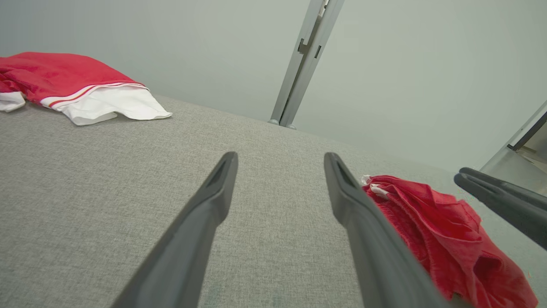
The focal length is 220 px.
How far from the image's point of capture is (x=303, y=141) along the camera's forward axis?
38.7cm

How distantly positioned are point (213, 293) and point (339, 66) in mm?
649

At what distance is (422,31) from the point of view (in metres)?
0.59

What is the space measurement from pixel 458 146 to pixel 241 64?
3.055ft

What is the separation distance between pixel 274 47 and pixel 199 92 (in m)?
0.26

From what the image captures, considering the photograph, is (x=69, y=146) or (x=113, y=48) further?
(x=113, y=48)

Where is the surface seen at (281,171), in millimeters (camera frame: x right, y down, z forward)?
(11, 23, 286)

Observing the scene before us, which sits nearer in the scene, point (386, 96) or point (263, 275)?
point (263, 275)

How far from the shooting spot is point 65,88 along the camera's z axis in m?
0.28

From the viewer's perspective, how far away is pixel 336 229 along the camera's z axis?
23.5 centimetres

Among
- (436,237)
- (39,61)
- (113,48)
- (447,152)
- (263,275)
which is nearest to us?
(263,275)

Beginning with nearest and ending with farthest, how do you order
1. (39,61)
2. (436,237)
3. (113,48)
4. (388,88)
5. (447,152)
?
(436,237) < (39,61) < (113,48) < (388,88) < (447,152)

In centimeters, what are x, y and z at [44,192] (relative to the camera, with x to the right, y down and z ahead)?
(-19.2, 3.3, 17.1)

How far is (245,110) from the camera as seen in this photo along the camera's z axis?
69.6 centimetres

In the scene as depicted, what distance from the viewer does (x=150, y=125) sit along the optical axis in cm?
28.4

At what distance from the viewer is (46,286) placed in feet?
0.42

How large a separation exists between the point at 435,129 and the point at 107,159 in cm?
99.9

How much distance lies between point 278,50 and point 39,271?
2.018 feet

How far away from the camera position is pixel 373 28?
1.902 feet

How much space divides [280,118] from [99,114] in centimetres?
54.3

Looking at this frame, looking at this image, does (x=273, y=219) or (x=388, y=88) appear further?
(x=388, y=88)

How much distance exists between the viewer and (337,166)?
0.307 ft

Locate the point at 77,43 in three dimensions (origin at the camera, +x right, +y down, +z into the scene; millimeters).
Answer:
(-520, -293, 534)
